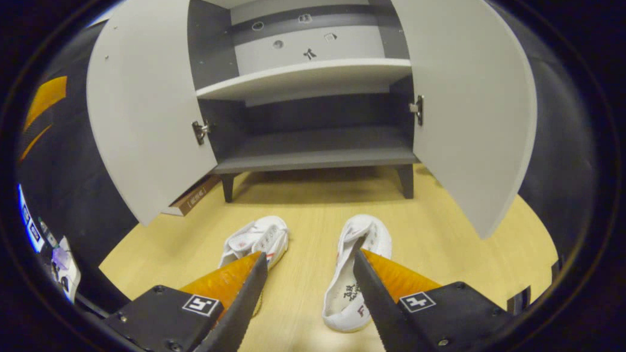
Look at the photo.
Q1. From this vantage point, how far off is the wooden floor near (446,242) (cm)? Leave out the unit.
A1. 28.2

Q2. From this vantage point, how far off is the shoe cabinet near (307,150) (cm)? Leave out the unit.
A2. 44.0

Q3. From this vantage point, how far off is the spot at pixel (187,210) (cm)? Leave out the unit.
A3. 46.1

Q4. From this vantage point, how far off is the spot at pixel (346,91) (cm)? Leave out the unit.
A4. 53.0

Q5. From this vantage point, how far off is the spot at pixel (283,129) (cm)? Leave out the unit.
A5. 62.5

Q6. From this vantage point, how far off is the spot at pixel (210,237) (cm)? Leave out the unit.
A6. 37.6

